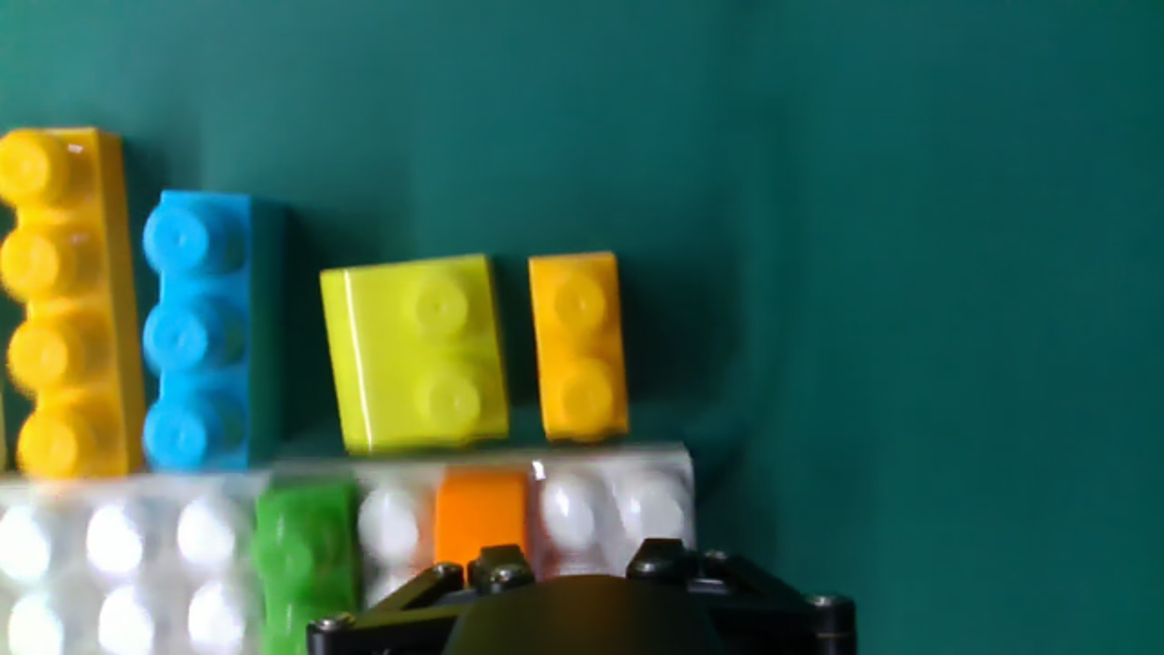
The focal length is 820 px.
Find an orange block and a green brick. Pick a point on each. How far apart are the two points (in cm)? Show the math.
Orange block: pixel (482, 497), depth ≈ 29.5 cm
Green brick: pixel (304, 552), depth ≈ 28.1 cm
Gap across the image ≈ 6.1 cm
Depth gap = 29.5 − 28.1 = 1.4 cm
Total distance = √(gap across the image² + depth gap²) = √(6.1² + 1.4²) = 6.3 cm
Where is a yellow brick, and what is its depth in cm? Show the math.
Location: (571, 279)
Opposite edges: (572, 256), (586, 439)
Size in pixels = √((586 − 572)² + (439 − 256)²) = 184 px
True size ≈ 6.4 cm
Depth = focal length × true size ÷ size in pixels = 820 × 6.4 ÷ 184 = 28.5 cm
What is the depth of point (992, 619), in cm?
35.9
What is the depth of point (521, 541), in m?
0.293
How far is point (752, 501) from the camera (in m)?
0.349
